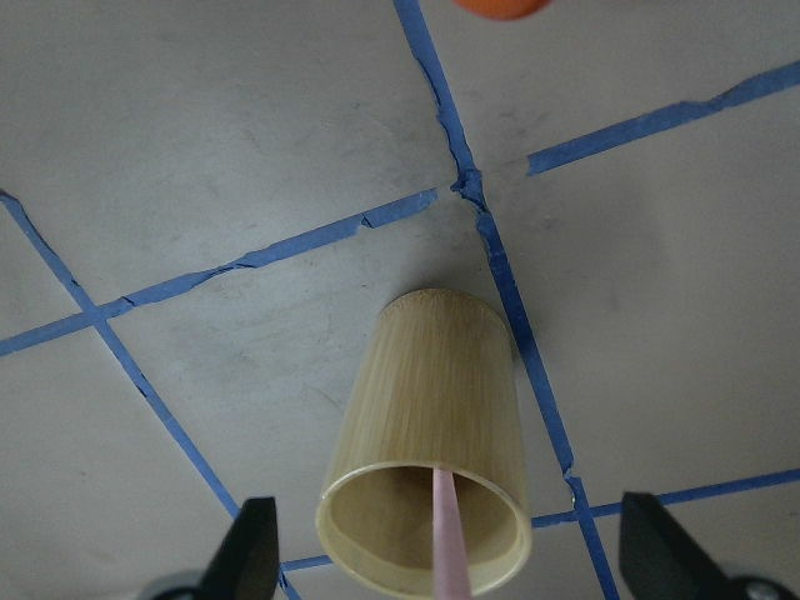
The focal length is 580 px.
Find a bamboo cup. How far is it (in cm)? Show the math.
Location: (434, 399)
Opposite edges: (335, 453), (521, 434)
Apparent size = √((521 - 335)² + (453 - 434)²) = 187 px
Physical size ≈ 8.0 cm
Depth = focal length × physical size / apparent size = 580 × 8.0 / 187 = 24.8 cm
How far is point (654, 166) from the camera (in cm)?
27.1
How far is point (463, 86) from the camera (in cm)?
26.3
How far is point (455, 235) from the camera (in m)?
0.299
